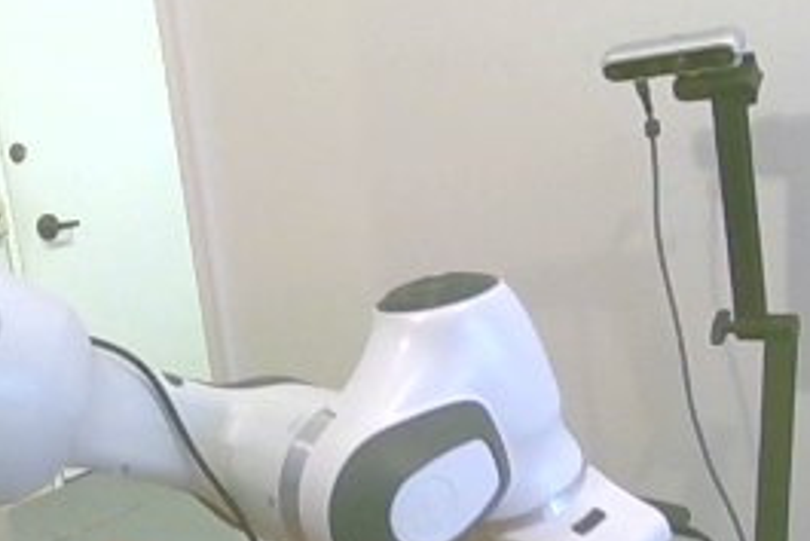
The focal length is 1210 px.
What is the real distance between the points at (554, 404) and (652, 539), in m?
0.09
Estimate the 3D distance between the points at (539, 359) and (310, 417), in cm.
12.8
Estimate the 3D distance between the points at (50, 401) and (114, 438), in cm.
14.4
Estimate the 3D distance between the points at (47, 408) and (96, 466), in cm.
14.8
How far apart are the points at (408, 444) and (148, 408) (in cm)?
14.5
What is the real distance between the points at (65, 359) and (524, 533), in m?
0.29
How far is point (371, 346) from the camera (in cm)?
64.7
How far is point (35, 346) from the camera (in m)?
0.49
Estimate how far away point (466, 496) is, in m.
0.62
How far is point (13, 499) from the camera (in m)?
0.52
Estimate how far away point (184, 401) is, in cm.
67.0
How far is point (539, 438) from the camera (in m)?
0.66
